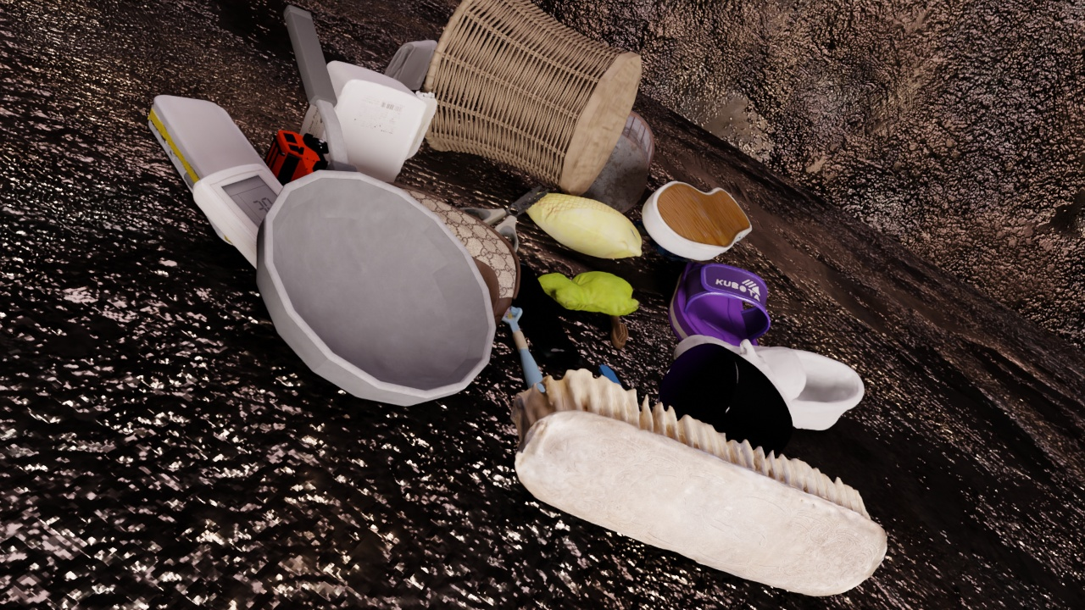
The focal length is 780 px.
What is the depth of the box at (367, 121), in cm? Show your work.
Edges: (311, 105), (416, 152)
Actual span ≈ 12.0 cm
Span in the image = √((416 - 311)² + (152 - 105)²) = 115 px
Depth = focal length · actual span / span in the image = 780 · 12.0 / 115 = 81.4 cm
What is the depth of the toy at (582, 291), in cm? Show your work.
Edges: (541, 287), (638, 301)
Actual span ≈ 9.8 cm
Span in the image = √((638 - 541)² + (301 - 287)²) = 98 px
Depth = focal length · actual span / span in the image = 780 · 9.8 / 98 = 78.0 cm
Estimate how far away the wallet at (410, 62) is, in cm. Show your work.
Edges: (435, 40), (407, 88)
Actual span ≈ 8.3 cm
Span in the image = √((435 - 407)² + (88 - 40)²) = 56 px
Depth = focal length · actual span / span in the image = 780 · 8.3 / 56 = 115.6 cm
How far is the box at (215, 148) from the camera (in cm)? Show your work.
Edges: (153, 99), (268, 171)
Actual span ≈ 11.2 cm
Span in the image = √((268 - 153)² + (171 - 99)²) = 136 px
Depth = focal length · actual span / span in the image = 780 · 11.2 / 136 = 64.2 cm
